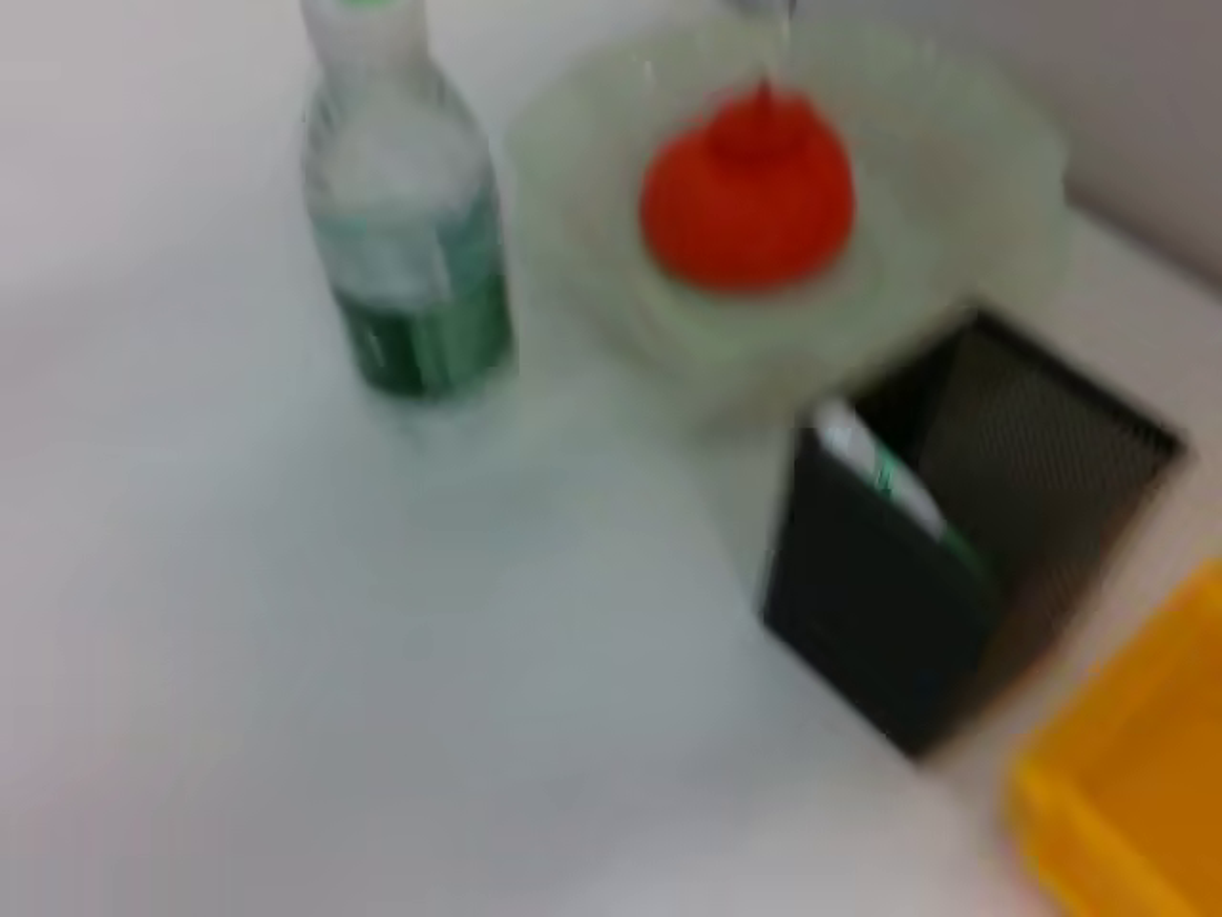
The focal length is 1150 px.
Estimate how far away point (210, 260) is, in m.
0.524
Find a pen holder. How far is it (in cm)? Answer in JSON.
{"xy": [955, 554], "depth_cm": 27.8}
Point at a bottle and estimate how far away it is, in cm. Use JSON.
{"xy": [403, 251], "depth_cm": 35.1}
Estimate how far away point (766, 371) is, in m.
0.465
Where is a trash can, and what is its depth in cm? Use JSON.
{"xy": [1137, 824], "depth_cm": 34.6}
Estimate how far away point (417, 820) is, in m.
0.355
